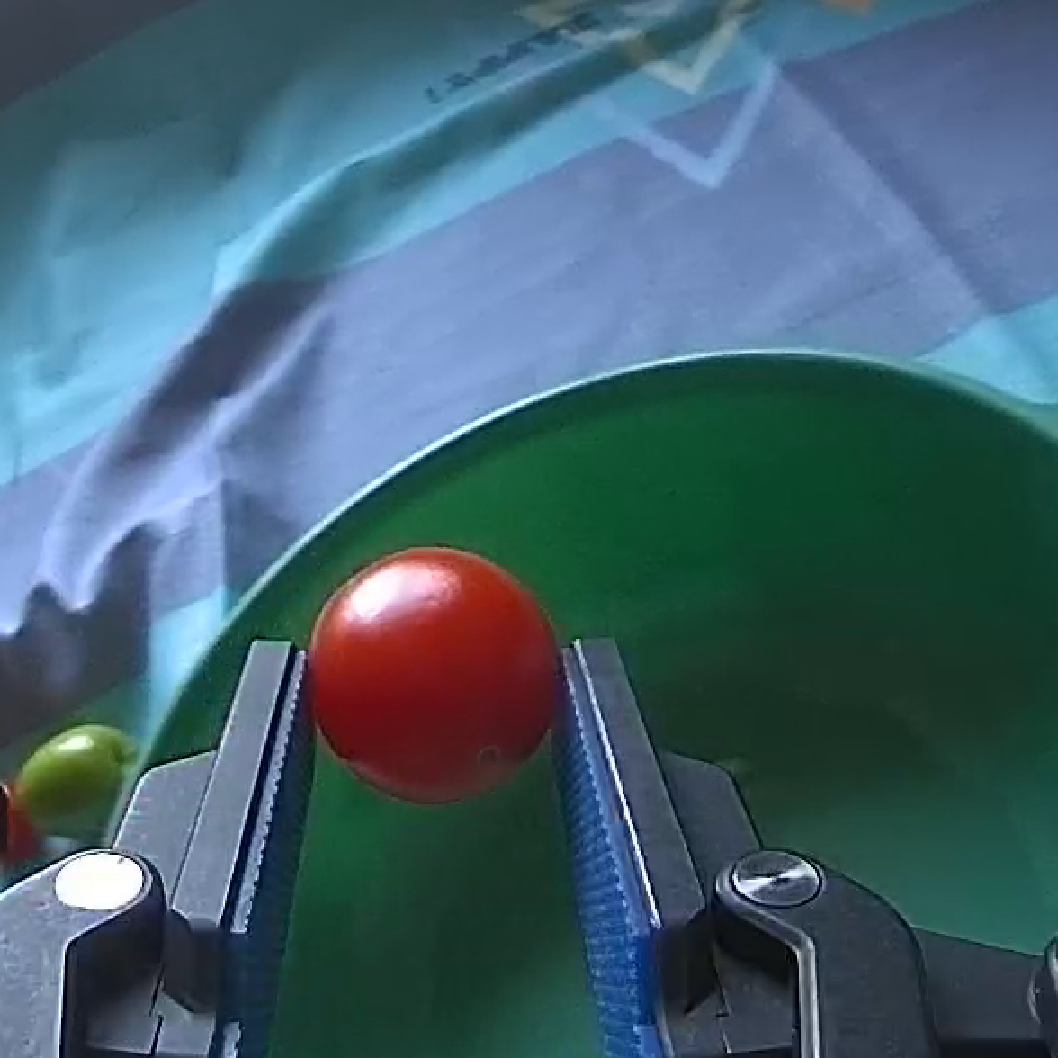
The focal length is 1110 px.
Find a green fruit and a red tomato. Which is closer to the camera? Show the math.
Green fruit: pixel (74, 772), depth ≈ 29.1 cm
Red tomato: pixel (434, 666), depth ≈ 11.0 cm
Compare the depths: 11.0 < 29.1
Answer: red tomato
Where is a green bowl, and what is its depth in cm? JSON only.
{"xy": [974, 643], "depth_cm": 20.5}
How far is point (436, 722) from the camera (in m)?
0.11
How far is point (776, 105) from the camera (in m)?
0.40
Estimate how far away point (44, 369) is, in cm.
50.5
